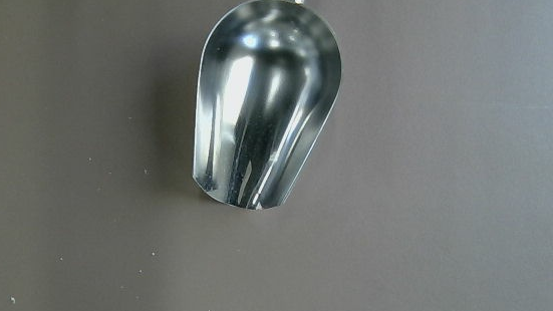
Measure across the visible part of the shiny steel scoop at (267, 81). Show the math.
Physical span: about 9.4 cm
Edges: (199, 76), (338, 87)
Apparent span = sqrt((338 - 199)^2 + (87 - 76)^2) = 139 px
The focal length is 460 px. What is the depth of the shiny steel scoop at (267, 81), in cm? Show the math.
Depth = focal length * physical span / apparent span = 460 * 9.4 / 139 = 31.1 cm
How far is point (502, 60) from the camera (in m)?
0.35
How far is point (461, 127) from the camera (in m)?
0.35
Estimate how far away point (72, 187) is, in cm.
35.2
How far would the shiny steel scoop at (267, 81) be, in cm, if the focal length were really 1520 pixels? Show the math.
Depth = focal length * physical span / apparent span = 1520 * 9.4 / 139 = 102.8 cm
